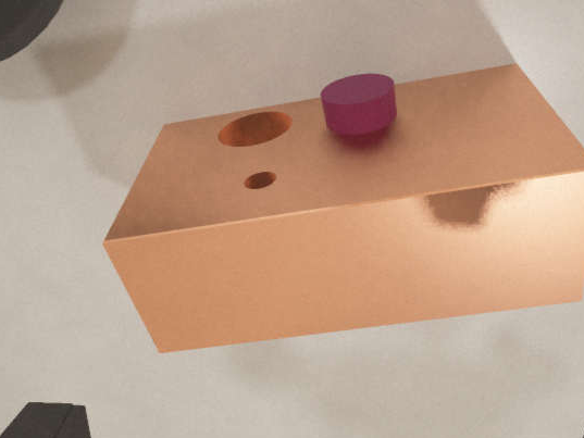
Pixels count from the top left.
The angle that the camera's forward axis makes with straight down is 34°.
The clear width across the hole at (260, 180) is 1.0 centimeters.
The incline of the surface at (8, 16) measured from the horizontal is 52°.
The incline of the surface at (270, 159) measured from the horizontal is 90°.
